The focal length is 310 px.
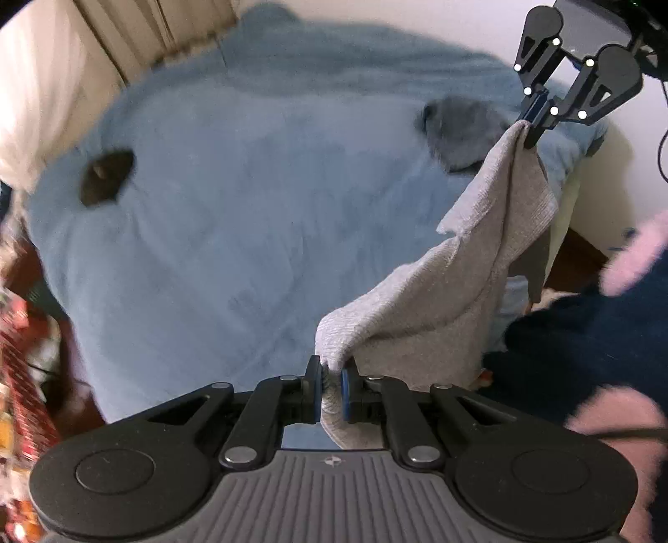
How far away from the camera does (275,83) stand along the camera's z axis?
0.98 metres

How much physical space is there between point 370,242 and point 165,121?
34.47 inches

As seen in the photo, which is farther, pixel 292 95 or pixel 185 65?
pixel 185 65

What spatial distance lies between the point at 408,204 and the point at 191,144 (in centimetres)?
64.3

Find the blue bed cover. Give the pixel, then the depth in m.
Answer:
(233,234), 0.633 m

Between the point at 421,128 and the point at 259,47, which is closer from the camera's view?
the point at 421,128

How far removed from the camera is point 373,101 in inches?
28.63

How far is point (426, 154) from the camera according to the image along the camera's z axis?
0.61 metres

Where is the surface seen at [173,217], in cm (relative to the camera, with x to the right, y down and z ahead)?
(-41.2, -19.7, 69.5)

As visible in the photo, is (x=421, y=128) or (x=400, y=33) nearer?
(x=421, y=128)

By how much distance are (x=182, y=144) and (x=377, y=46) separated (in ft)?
2.51

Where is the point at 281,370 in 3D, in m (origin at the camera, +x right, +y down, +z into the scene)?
(-0.094, 0.125, 0.513)

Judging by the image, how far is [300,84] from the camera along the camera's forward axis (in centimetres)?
95.4

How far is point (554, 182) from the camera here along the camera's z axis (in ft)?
1.88

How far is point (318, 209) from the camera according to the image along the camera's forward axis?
609mm

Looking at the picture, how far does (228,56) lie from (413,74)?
3.089 ft

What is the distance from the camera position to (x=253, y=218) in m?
0.63

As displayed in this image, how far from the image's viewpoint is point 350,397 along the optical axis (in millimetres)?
103
